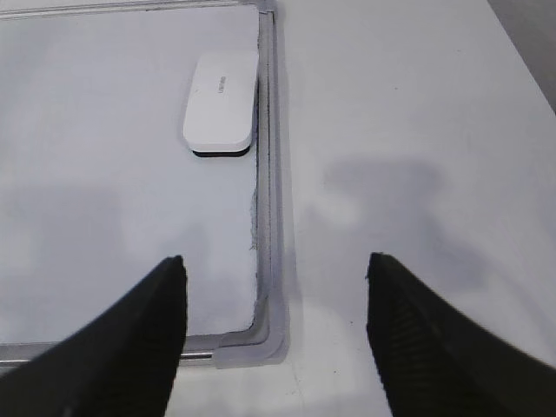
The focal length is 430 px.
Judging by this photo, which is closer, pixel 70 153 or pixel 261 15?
pixel 70 153

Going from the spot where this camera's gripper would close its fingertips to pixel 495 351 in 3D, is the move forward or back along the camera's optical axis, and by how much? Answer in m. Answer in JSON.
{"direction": "back", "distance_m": 0.048}

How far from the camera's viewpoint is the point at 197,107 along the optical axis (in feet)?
1.280

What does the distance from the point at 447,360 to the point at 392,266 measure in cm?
3.8

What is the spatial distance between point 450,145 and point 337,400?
250mm

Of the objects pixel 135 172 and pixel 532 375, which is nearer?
pixel 532 375

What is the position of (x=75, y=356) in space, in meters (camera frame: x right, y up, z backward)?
(-0.035, -0.028, -0.072)

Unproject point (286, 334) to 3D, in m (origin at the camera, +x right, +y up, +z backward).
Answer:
(0.004, -0.099, -0.297)

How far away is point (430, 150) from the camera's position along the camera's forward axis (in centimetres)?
39.8

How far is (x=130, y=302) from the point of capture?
9.1cm

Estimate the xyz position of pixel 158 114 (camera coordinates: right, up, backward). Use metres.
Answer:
(-0.124, 0.080, -0.437)

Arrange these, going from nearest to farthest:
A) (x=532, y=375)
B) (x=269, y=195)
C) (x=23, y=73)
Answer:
(x=532, y=375)
(x=269, y=195)
(x=23, y=73)

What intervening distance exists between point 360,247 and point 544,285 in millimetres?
134

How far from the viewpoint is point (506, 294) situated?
312mm

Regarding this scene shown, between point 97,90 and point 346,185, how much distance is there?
29.0 centimetres

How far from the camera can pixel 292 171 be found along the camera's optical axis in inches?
15.38

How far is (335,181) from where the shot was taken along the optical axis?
382 millimetres

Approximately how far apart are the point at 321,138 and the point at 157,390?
1.114 feet

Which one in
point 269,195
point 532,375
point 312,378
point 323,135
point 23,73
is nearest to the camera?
point 532,375

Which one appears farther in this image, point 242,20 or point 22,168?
point 242,20

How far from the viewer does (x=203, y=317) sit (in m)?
0.304

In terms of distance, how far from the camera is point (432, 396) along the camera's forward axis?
7.7 cm

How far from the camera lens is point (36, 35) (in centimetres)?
53.6

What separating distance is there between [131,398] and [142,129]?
0.377 m

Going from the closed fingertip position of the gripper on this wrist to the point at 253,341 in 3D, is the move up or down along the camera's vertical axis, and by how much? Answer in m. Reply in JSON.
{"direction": "down", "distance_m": 0.073}

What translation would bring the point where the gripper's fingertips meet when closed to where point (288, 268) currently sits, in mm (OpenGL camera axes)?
(8, -34, -210)

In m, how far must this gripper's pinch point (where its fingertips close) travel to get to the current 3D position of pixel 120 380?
0.055
